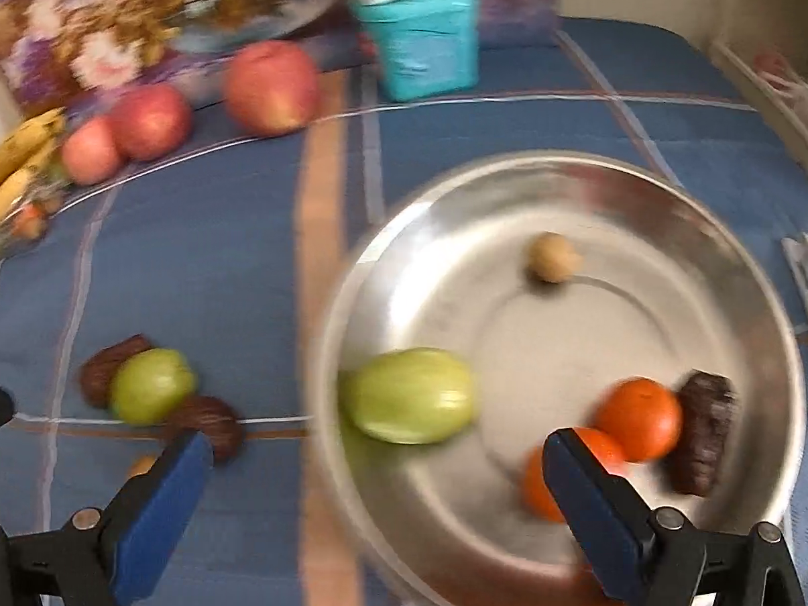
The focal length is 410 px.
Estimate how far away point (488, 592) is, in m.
0.12
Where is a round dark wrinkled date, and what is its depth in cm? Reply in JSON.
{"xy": [210, 417], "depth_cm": 16.5}
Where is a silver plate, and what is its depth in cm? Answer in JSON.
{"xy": [664, 298], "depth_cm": 17.3}
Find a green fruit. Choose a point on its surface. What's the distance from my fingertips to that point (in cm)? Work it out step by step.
Where the fingertips would meet: pixel (377, 429), depth ~ 12.9 cm
Green fruit: pixel (415, 395), depth ~ 14.6 cm
Forward = object depth - fingertip depth = 14.6 - 12.9 = 1.7 cm
Right of the fingertips ~ 1.4 cm
Down from the fingertips ~ -0.8 cm
Distance = sqrt(forward**2 + right**2 + down**2) = sqrt(1.7**2 + 1.4**2 + (-0.8)**2) = 2.3 cm
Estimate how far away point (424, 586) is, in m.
0.12
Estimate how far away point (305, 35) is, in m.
0.29
